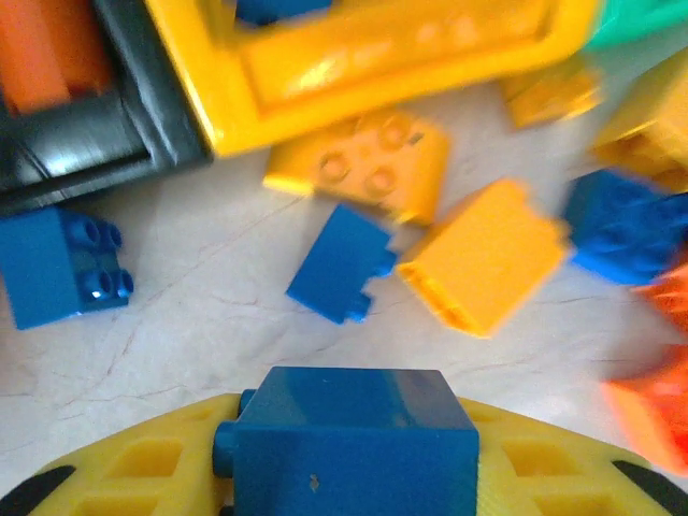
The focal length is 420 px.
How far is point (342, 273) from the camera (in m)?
0.123
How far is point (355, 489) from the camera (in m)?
0.065
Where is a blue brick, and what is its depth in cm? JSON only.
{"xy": [60, 269], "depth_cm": 11.8}
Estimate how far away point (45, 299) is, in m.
0.117
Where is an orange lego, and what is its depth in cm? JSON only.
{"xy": [484, 258], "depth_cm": 12.6}
